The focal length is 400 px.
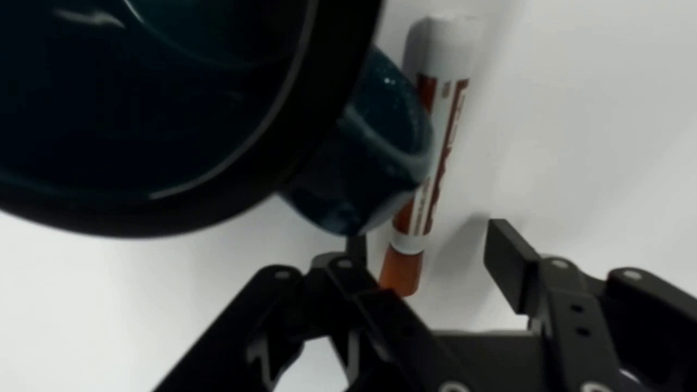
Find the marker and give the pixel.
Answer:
(444,135)

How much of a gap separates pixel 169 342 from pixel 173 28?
7.46 inches

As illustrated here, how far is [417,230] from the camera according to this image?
15.6 cm

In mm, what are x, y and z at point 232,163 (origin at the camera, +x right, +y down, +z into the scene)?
(-19, -5, 64)

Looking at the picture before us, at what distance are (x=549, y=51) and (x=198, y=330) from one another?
222 mm

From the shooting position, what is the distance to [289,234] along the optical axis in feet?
0.608

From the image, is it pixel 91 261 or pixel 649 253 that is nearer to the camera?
pixel 649 253

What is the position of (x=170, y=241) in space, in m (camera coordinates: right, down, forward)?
(-0.089, 0.022, 0.197)

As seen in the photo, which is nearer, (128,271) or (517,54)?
(517,54)

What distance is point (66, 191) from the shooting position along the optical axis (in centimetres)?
7.3

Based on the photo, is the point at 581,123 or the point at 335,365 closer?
the point at 581,123

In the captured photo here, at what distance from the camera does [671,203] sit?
0.155m

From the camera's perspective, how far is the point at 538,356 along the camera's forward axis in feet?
0.290

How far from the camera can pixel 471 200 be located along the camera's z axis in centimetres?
16.4

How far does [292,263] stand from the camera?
0.195 metres

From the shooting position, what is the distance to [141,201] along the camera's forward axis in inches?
2.74

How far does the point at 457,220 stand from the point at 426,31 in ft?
0.260

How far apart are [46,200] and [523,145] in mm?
144
